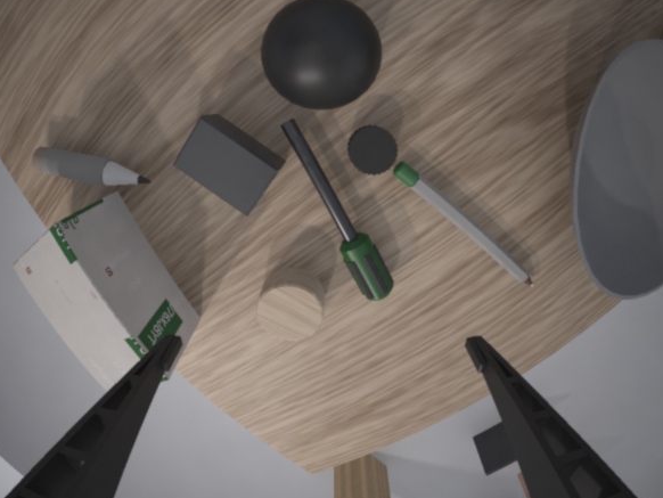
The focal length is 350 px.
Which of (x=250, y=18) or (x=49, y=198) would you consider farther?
(x=49, y=198)

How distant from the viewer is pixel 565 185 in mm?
199

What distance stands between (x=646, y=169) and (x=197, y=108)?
32.1 centimetres

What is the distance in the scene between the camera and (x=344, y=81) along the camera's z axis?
132mm

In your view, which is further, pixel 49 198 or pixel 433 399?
pixel 433 399

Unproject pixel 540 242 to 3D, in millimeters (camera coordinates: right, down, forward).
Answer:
(146, -4, 215)

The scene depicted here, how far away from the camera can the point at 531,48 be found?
0.17 m

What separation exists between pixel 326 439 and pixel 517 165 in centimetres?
27.4

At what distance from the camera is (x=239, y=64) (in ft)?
0.56

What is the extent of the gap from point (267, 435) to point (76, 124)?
299 mm

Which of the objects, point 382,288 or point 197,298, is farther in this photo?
point 197,298

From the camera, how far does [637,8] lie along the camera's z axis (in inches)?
5.63

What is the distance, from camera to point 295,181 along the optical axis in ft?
0.65

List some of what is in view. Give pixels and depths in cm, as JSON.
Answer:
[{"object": "pencil", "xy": [460, 220], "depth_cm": 19.9}, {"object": "screwdriver", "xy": [353, 243], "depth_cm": 19.5}, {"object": "box", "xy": [105, 290], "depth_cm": 15.9}, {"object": "ball", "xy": [321, 51], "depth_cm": 12.2}, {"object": "block", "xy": [228, 162], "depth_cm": 16.4}, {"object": "marker", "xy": [83, 168], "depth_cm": 17.4}]

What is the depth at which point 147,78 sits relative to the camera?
17.1 centimetres

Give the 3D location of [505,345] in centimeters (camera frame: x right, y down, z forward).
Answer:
(13.9, 7.8, 25.0)

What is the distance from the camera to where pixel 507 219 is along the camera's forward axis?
0.21 meters

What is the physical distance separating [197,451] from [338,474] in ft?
2.50
